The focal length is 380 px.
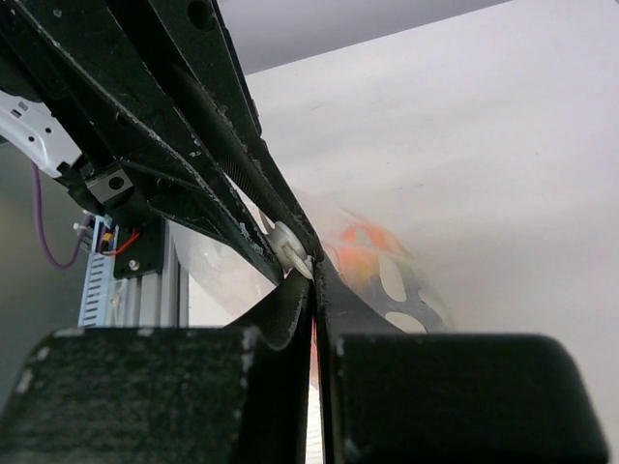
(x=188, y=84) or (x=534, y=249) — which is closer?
(x=188, y=84)

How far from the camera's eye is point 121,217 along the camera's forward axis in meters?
0.515

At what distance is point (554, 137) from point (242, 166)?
515 millimetres

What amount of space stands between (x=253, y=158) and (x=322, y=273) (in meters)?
0.046

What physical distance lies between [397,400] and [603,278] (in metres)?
0.476

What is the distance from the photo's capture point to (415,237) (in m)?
0.466

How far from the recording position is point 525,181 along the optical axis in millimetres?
474

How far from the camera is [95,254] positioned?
0.554 meters

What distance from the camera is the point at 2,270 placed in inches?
22.89

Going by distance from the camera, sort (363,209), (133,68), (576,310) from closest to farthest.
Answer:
(133,68) → (576,310) → (363,209)

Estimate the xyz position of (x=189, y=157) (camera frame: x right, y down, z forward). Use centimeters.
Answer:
(-3.9, -2.4, 11.7)

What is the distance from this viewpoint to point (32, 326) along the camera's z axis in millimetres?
520

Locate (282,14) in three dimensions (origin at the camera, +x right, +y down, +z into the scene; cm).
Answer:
(-5.2, -36.9, 62.8)

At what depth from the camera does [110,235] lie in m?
0.546

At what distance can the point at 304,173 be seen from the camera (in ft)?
1.803

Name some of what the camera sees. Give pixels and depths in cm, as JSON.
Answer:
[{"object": "orange fruit", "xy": [366, 249], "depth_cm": 46.0}]

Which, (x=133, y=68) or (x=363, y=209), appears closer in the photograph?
(x=133, y=68)

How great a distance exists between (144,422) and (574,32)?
769mm
